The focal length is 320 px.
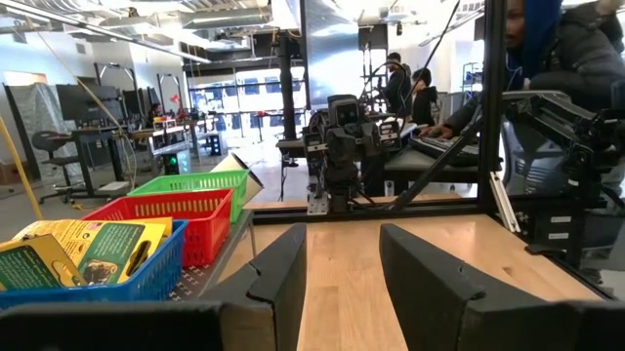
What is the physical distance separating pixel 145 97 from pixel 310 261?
502.4cm

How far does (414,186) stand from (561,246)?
1.263ft

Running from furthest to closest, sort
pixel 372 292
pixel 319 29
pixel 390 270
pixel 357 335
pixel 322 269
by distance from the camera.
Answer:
pixel 319 29
pixel 322 269
pixel 372 292
pixel 357 335
pixel 390 270

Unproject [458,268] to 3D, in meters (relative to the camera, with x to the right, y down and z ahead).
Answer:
(0.033, 0.020, 0.071)

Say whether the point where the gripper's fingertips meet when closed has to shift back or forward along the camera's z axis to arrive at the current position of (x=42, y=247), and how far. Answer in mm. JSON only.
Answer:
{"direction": "forward", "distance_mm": 109}

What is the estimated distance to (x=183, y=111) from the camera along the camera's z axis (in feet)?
15.62

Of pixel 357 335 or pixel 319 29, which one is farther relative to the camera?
pixel 319 29

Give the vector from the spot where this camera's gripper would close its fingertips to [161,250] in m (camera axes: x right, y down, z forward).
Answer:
(-0.138, 0.040, 0.153)

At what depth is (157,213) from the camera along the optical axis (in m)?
0.42

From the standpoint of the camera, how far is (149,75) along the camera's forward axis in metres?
5.04

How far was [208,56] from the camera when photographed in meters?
5.09

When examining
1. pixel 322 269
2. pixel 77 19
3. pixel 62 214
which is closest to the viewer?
pixel 322 269

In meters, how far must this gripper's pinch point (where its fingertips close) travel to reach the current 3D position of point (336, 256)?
0.53

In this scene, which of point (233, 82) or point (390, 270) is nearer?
point (390, 270)

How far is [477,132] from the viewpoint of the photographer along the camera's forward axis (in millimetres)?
734

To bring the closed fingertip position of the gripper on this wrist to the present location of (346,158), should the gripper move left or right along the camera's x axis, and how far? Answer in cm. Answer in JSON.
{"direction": "right", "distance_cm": 4.6}

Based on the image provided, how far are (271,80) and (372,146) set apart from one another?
4555mm

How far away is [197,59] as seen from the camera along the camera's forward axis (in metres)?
4.94

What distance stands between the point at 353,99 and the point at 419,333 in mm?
583

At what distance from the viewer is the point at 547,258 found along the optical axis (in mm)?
552

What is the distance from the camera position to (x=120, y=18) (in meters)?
4.70

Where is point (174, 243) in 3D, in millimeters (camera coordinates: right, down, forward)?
(-127, 58, 285)

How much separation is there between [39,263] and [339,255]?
0.48 metres

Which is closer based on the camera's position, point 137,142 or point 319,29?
point 319,29

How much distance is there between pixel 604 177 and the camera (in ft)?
2.51

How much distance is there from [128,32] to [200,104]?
5.051 ft

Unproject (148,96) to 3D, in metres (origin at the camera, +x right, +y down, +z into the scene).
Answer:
(-2.506, -1.255, 4.748)
